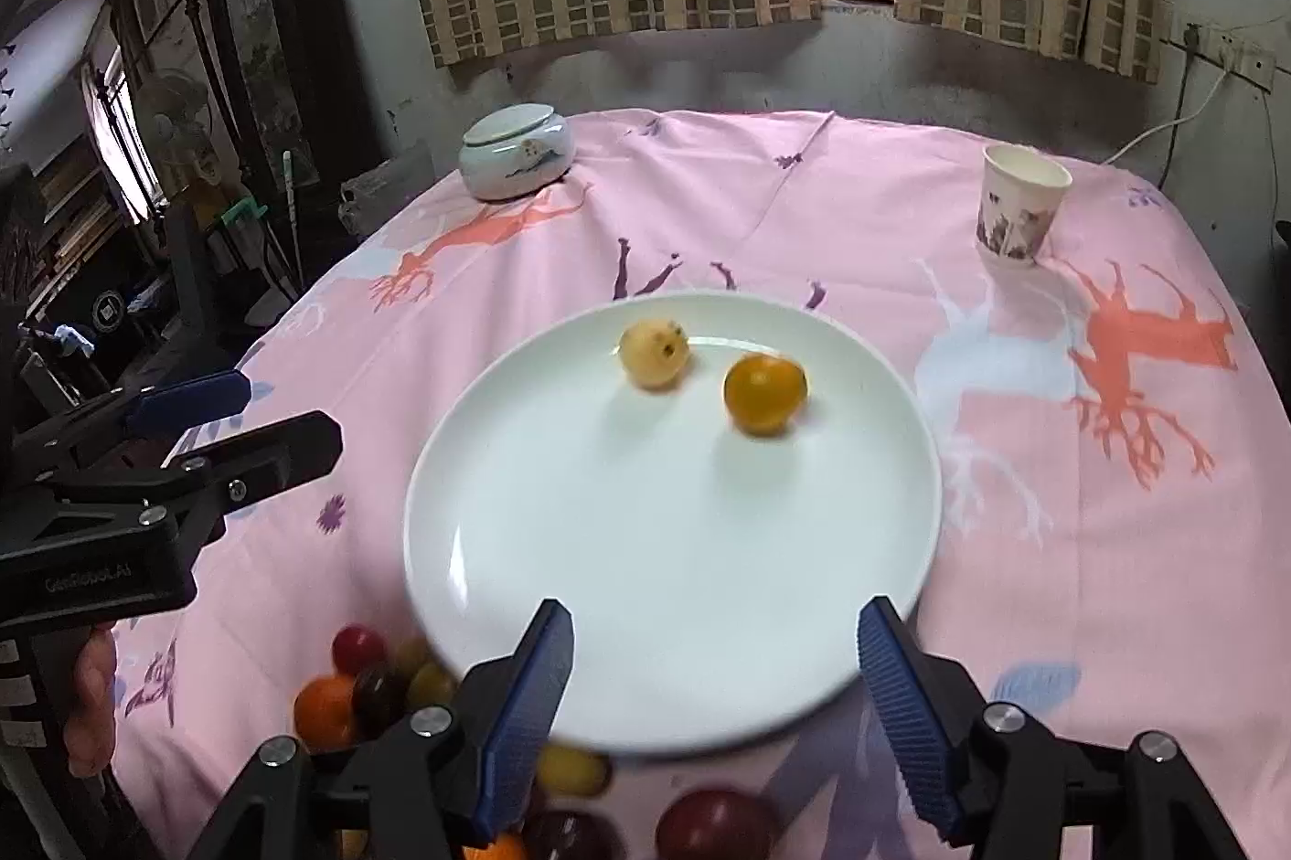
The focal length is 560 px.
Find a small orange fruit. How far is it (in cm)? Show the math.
Location: (763, 391)
Edge pixels: (736, 425), (786, 359)
Size in the image = sqrt((786 - 736)^2 + (425 - 359)^2) = 83 px
True size ≈ 4.1 cm
Depth = focal length * true size / size in the image = 560 * 4.1 / 83 = 27.7 cm
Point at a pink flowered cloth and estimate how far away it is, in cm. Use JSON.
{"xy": [1129, 568], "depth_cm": 21.8}
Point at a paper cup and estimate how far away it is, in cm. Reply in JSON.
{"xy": [1023, 188], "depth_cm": 31.8}
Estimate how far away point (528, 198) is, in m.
0.55
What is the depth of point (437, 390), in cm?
35.1
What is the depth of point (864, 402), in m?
0.28
